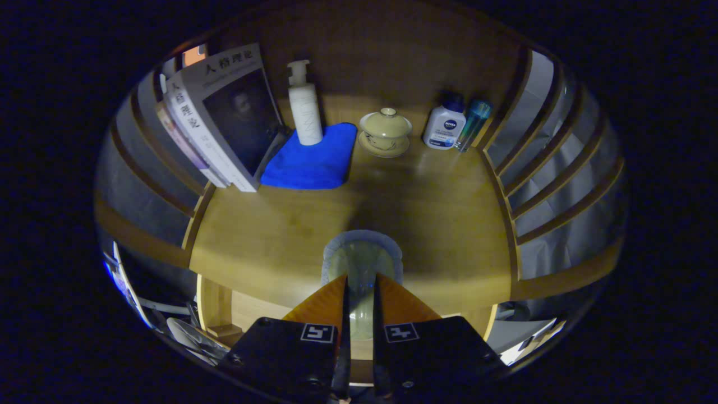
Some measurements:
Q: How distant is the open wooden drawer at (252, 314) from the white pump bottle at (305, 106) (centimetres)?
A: My estimate is 45.4 centimetres.
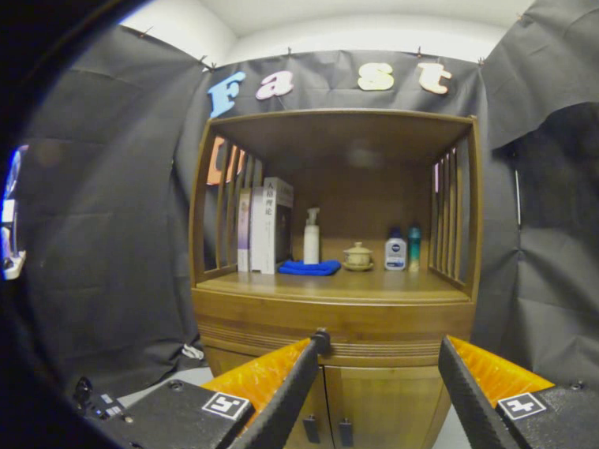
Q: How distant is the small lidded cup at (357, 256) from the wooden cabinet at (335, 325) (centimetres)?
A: My estimate is 29.9 centimetres.
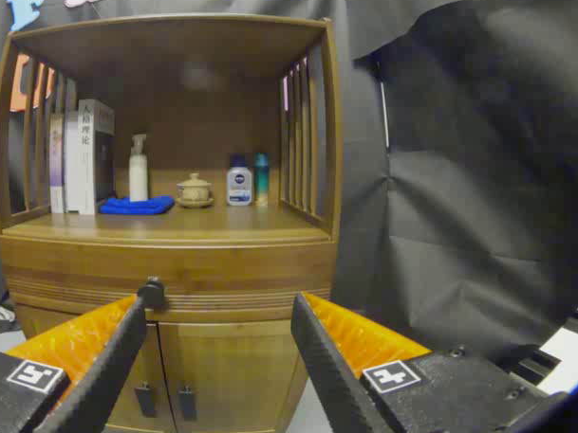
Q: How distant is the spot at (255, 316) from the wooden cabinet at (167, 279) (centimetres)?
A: My estimate is 14.8 centimetres.
